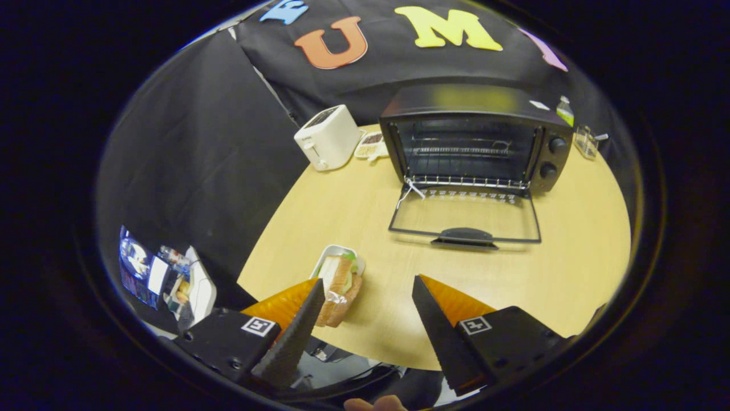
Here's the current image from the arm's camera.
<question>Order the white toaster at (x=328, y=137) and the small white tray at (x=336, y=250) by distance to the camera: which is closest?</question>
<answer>Pretty sure it's the small white tray.</answer>
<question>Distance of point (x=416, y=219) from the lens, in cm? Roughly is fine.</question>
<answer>I'd estimate 34 cm.</answer>
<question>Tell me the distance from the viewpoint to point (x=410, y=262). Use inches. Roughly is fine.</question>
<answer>Depth: 12 in.</answer>
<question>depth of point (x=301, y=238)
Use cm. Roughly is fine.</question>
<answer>Its depth is about 42 cm.</answer>
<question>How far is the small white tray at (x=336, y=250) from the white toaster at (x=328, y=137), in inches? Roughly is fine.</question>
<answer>~13 in</answer>
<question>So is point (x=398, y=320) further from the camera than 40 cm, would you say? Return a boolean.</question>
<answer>False</answer>
